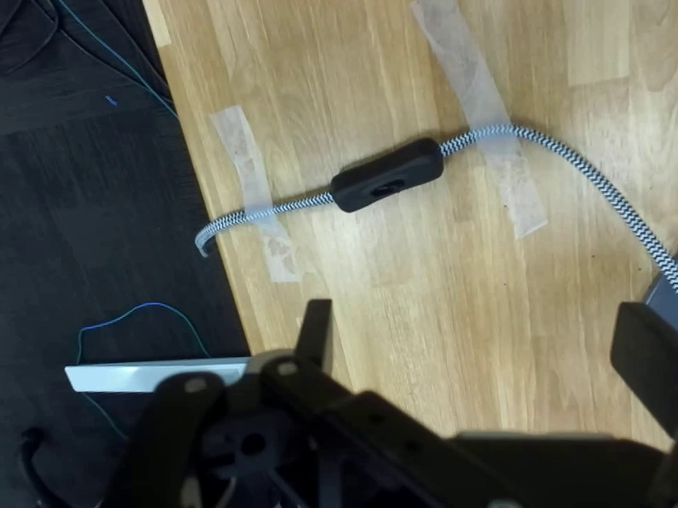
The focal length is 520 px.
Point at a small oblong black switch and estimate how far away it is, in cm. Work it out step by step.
Location: (406, 168)
Edges: (333, 196), (441, 153)
Apparent size = √((441 − 333)² + (196 − 153)²) = 116 px
True size ≈ 5.9 cm
Distance from the camera = focal length × true size ÷ apparent size = 520 × 5.9 ÷ 116 = 26.4 cm
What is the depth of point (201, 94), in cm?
28.1
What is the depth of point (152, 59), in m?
1.005
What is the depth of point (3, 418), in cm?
156.0
